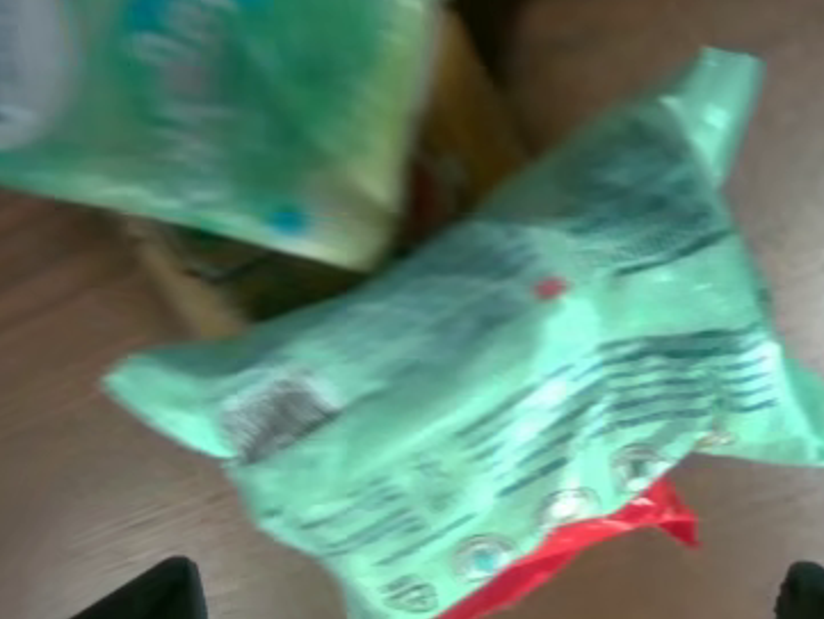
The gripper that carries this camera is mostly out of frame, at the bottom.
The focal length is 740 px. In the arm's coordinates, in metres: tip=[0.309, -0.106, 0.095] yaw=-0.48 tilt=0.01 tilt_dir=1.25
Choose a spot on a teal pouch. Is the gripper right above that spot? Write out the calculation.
Teal pouch: pixel (174, 58)
Going straight down, the gripper lands at: (486, 465)
Error right in the picture ≈ -0.045 m
Error up in the picture ≈ 0.062 m
Picture right, in the arm's axes = (cos(yaw), sin(yaw)) = (cos(-0.48), sin(-0.48)) = (0.887, -0.462)
Picture up, in the arm's axes = (-sin(yaw), cos(yaw)) = (0.462, 0.887)
Move = error right × picture right + error up × picture up = -0.045 × (0.887, -0.462) + 0.062 × (0.462, 0.887) = (-0.011, 0.076) m
Target = tip + move = (0.309, -0.106) + (-0.011, 0.076) = (0.298, -0.030) m
Length of the move = √((-0.011)² + 0.076²) = 0.077 m
Lined up (within 0.02 m)? 0.077 ≥ 0.02, so no
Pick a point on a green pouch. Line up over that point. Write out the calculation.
Green pouch: pixel (539, 378)
Going straight down, the gripper lands at: (486, 465)
Error right in the picture ≈ 0.009 m
Error up in the picture ≈ 0.016 m
Picture right, in the arm's axes = (cos(yaw), sin(yaw)) = (cos(-0.48), sin(-0.48)) = (0.887, -0.462)
Picture up, in the arm's axes = (-sin(yaw), cos(yaw)) = (0.462, 0.887)
Move = error right × picture right + error up × picture up = 0.009 × (0.887, -0.462) + 0.016 × (0.462, 0.887) = (0.015, 0.010) m
Target = tip + move = (0.309, -0.106) + (0.015, 0.010) = (0.324, -0.096) m
Length of the move = √(0.015² + 0.010²) = 0.018 m
Lined up before moving (within 0.02 m)? 0.018 < 0.02, so yes
